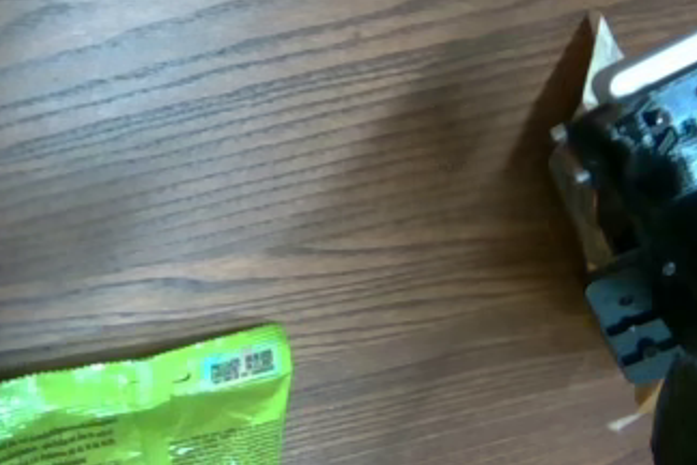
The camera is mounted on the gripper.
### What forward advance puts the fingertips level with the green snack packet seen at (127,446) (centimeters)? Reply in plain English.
To be level with the green snack packet seen at (127,446), the gripper must still advance 14 centimeters.

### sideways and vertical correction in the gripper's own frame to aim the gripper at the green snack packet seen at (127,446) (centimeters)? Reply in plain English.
The in-plane displacement from the gripper axis to the green snack packet seen at (127,446) amounts to 6 centimeters left and 18 centimeters down.

